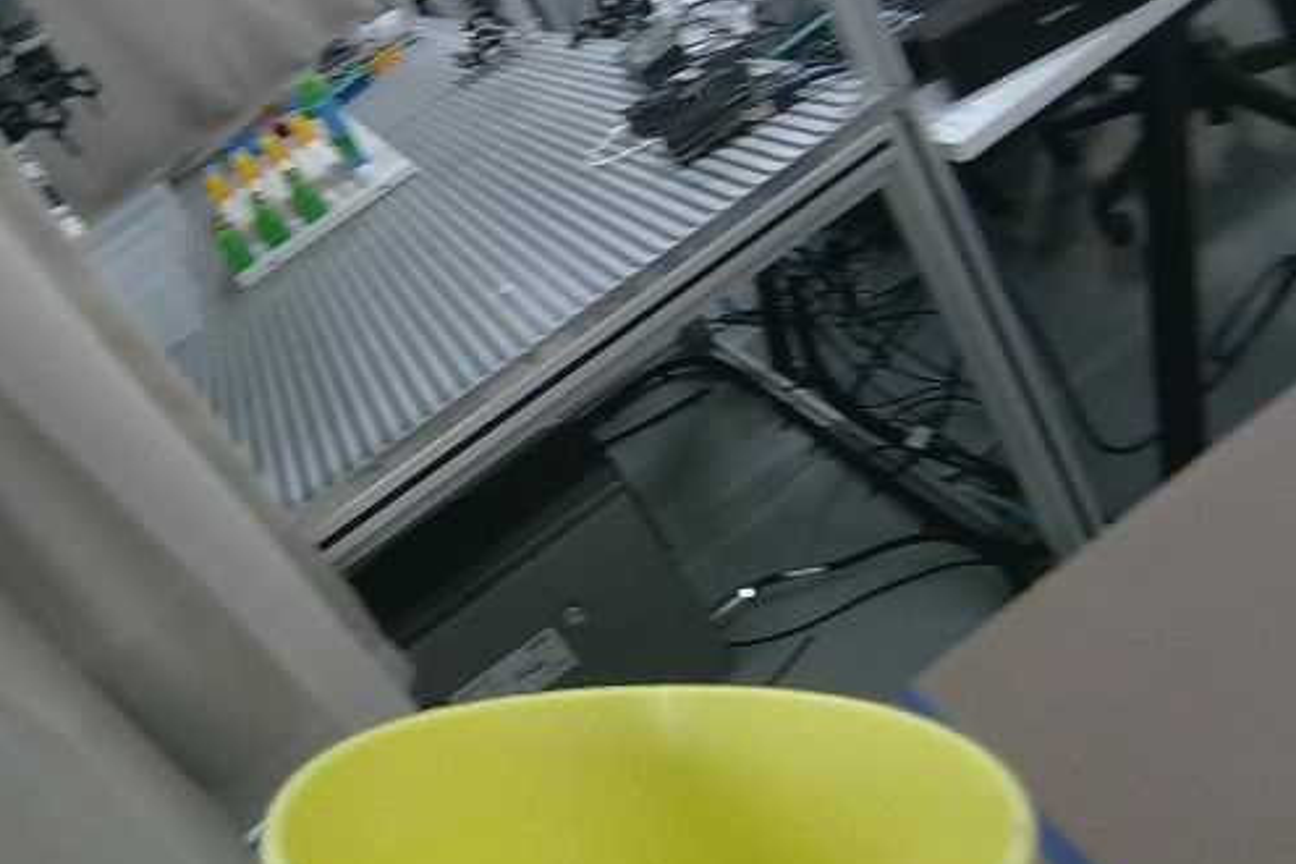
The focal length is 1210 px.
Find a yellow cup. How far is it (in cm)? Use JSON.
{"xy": [642, 812], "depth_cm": 15.3}
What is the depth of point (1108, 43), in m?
1.08
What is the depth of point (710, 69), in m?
1.24
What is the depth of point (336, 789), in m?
0.14
